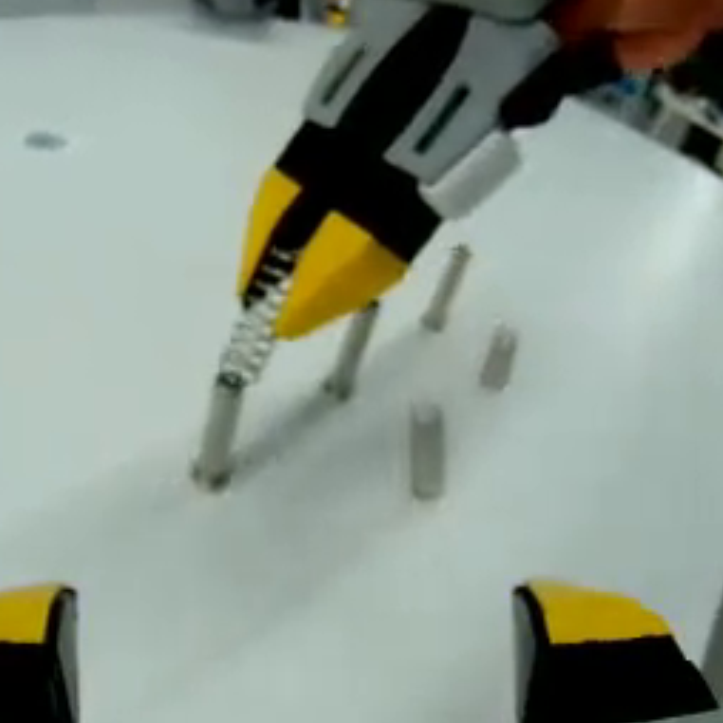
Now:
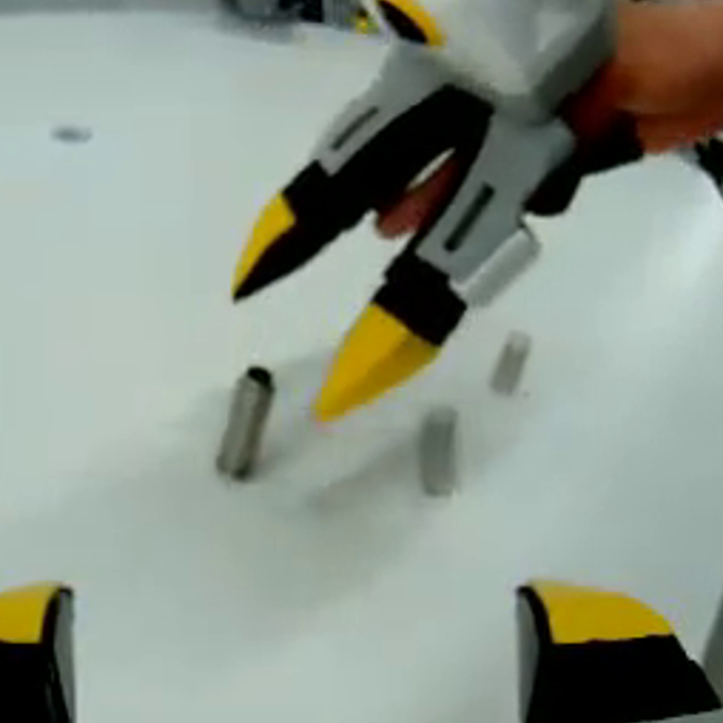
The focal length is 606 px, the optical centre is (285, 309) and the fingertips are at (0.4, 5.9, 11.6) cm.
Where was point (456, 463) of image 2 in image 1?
[445, 464]
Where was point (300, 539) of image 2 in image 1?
[285, 547]
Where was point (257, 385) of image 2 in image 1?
[229, 391]
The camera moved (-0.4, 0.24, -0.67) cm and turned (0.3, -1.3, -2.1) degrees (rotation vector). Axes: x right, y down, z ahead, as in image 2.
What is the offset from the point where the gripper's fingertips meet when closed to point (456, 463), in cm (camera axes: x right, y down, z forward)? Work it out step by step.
In image 1: (445, 464)
Lens distortion: too large to triangulate
Estimated depth ≈ 29.1 cm
Right of the camera ≈ 8.7 cm
Down from the camera ≈ 7.8 cm
From the fingertips = (right, down, depth) − fingertips = (8.7, 7.8, 29.1) − (0.4, 5.9, 11.6) = (8.3, 1.9, 17.5) cm
If I closed now, would that point be between the fingertips? no
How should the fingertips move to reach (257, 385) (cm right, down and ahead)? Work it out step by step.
In image 1: (229, 391)
Lens distortion: too large to triangulate
Estimated depth ≈ 22.5 cm
Right of the camera = (x − centre x) × depth ÷ focal length = (257 − 285) × 22.5 ÷ 606 = -1.0 cm
Down from the camera = (y − centre y) × depth ÷ focal length = (385 − 309) × 22.5 ÷ 606 = 2.8 cm
From the fingertips = (right, down, depth) − fingertips = (-1.0, 2.8, 22.5) − (0.4, 5.9, 11.6) = (-1.4, -3.1, 10.9) cm
If I closed now, would that point be between the fingertips? no
